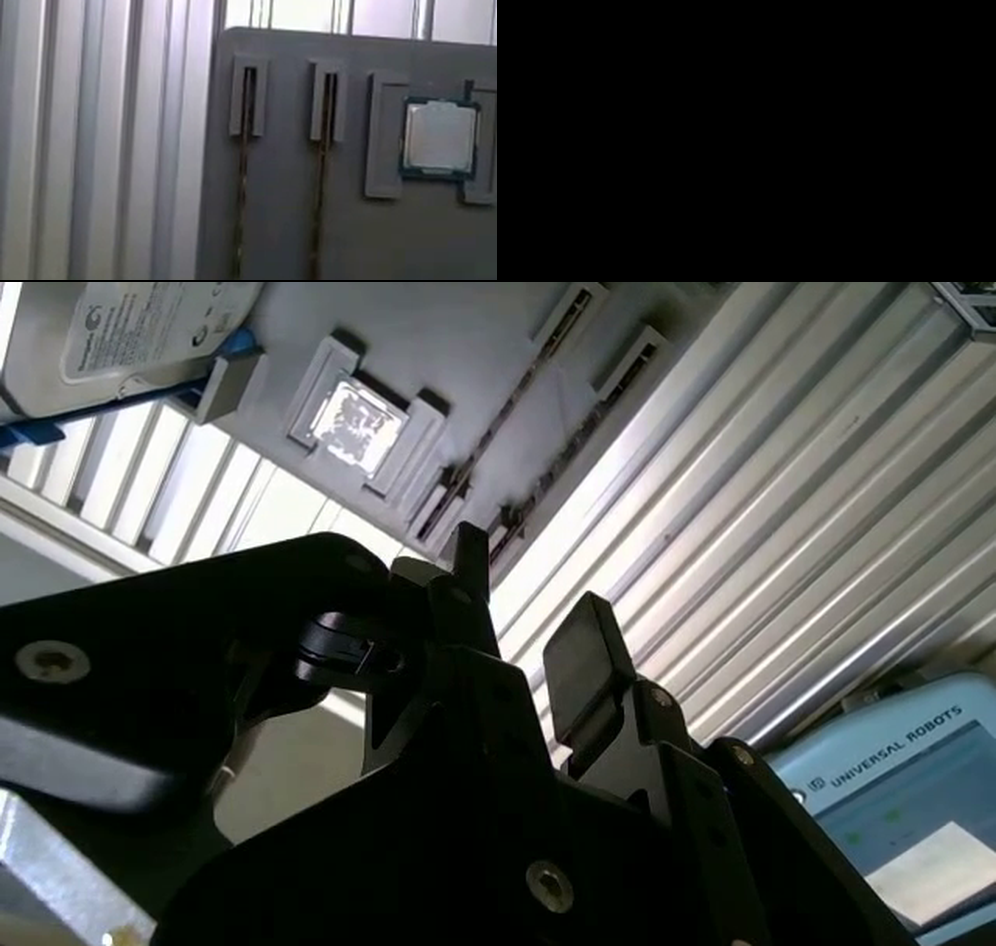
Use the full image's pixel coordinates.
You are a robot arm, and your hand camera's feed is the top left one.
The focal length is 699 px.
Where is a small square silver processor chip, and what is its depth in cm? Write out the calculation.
Position in the image: (436, 136)
Opposite edges: (436, 177), (443, 100)
Size in the image = sqrt((443 - 436)^2 + (177 - 100)^2) = 77 px
Actual size ≈ 3.6 cm
Depth = focal length * actual size / size in the image = 699 * 3.6 / 77 = 32.7 cm
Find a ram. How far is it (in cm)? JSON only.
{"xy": [318, 215], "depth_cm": 32.7}
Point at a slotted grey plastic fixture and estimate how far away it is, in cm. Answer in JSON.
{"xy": [279, 62], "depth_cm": 32.7}
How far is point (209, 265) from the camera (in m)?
0.331
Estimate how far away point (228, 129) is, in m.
0.328
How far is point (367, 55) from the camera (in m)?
0.330
